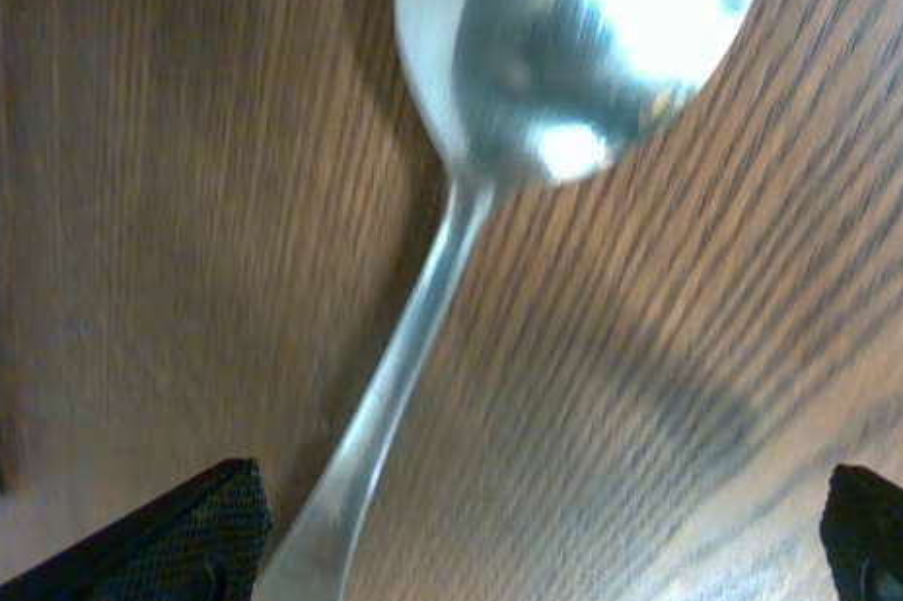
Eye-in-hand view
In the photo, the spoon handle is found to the left of the gripper.
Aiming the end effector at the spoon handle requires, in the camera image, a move down.
